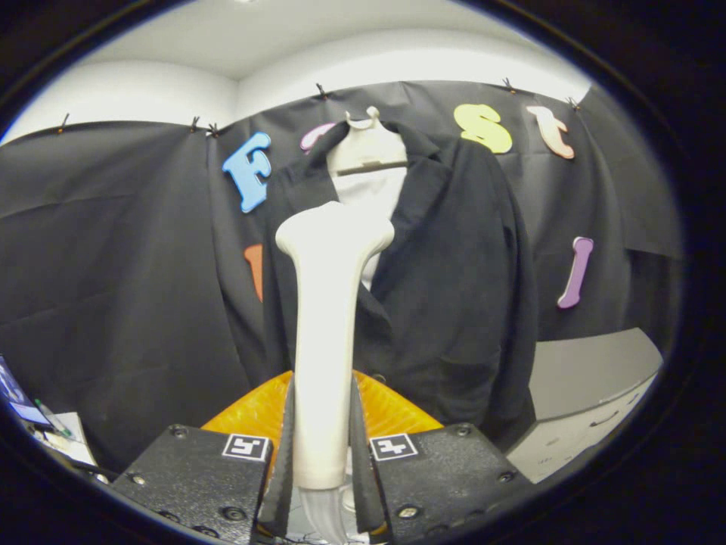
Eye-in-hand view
1. Work out how far point column 336, row 101 is from the camera's viewpoint. (in centimeters)
75.0 cm
2. What's the range from the camera to point column 354, row 387 (centimeters)?
11.6 cm
3. If I drew a straight line from point column 383, row 326 to point column 513, row 222, how long would it be (centimeters)?
27.0 cm
4. Measure the straight-line distance from point column 491, row 404 to point column 376, row 363. (in centimeters)
23.3 cm
5. For this image, determine the depth of point column 491, row 404. (in centimeters)
31.1 cm
6. Estimate how far from the lens point column 521, row 216 is. (in centimeters)
32.1 cm
7. What's the range from the camera to point column 376, row 363 (centimeters)?
34.4 cm
